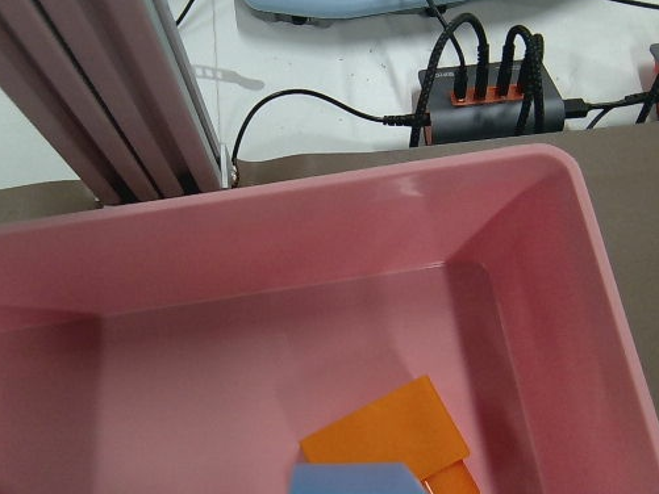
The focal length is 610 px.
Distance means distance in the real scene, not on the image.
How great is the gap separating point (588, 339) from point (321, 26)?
14.41 inches

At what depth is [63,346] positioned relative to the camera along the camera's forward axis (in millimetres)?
303

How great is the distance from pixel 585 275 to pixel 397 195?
74 mm

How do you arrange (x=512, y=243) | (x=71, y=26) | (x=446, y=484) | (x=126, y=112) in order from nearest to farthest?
(x=71, y=26) → (x=126, y=112) → (x=446, y=484) → (x=512, y=243)

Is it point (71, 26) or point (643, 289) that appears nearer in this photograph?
point (71, 26)

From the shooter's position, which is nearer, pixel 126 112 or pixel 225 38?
pixel 126 112

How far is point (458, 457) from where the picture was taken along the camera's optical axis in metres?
0.255

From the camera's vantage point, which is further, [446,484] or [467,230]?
[467,230]

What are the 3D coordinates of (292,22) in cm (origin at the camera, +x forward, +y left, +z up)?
(50.0, 3.0, 18.3)

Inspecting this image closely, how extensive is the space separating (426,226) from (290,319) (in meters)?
0.086

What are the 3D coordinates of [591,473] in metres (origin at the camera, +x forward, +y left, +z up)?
(0.233, -0.099, -0.086)

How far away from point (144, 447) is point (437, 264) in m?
0.171

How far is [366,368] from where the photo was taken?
29.8 cm

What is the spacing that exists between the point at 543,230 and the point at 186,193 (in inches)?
6.66

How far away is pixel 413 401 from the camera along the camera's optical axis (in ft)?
0.863

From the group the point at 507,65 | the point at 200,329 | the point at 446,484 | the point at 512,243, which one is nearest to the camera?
the point at 446,484

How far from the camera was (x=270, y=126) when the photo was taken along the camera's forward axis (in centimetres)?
47.1

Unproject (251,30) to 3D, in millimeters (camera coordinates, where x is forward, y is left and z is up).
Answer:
(503, 64, 178)

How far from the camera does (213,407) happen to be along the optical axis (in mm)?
292

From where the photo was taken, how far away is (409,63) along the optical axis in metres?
0.489

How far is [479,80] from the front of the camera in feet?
1.421

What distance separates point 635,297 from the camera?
12.25 inches

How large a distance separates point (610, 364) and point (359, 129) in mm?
300
